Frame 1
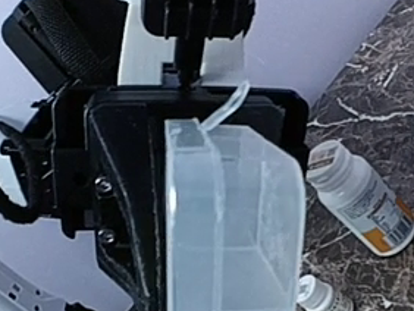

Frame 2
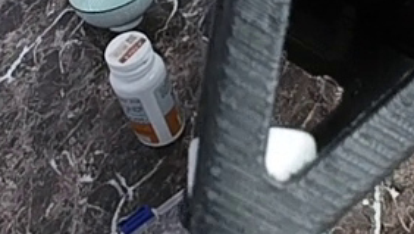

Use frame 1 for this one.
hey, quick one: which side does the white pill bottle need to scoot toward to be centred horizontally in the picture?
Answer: left
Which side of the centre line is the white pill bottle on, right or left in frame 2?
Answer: left
